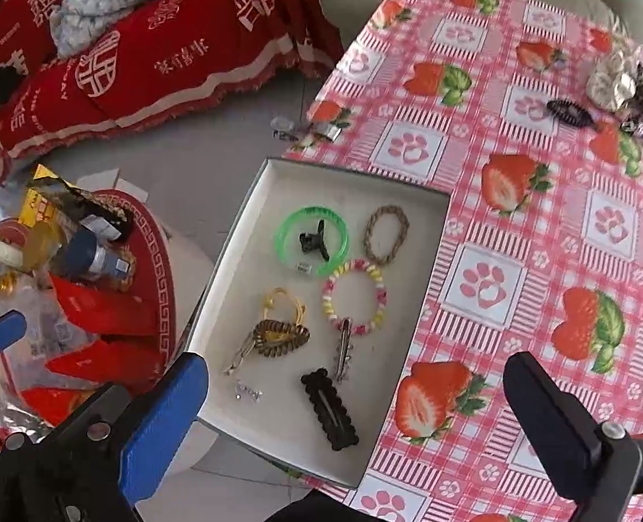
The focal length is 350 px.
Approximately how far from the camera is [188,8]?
84.2 centimetres

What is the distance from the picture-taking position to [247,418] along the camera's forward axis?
1.086 ft

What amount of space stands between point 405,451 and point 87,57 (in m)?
1.592

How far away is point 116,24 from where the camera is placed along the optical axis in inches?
38.79

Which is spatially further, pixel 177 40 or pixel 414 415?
pixel 177 40

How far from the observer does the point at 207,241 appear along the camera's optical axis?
108.2 centimetres

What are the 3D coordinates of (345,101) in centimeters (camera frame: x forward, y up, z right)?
(43.2, 21.1, 2.9)

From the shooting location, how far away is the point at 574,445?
0.061m

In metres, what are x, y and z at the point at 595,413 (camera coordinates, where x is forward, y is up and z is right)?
(0.243, -0.154, 0.266)

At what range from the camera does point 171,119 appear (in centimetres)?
130.2

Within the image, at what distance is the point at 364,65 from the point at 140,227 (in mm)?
587

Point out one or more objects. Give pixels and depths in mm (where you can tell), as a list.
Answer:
- pink strawberry tablecloth [535, 238]: 313 mm
- green bangle [287, 224]
- black coil tie [569, 111]
- pastel bead bracelet [355, 292]
- black snap clip [330, 409]: 311 mm
- brown coil tie [281, 338]

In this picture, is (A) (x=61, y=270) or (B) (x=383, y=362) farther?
(A) (x=61, y=270)

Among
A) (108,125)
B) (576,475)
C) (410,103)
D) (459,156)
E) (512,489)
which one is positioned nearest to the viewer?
(576,475)

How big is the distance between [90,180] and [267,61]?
78.6cm

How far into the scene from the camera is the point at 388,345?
319mm

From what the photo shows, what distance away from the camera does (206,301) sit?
0.355 metres

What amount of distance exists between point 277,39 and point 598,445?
1114mm
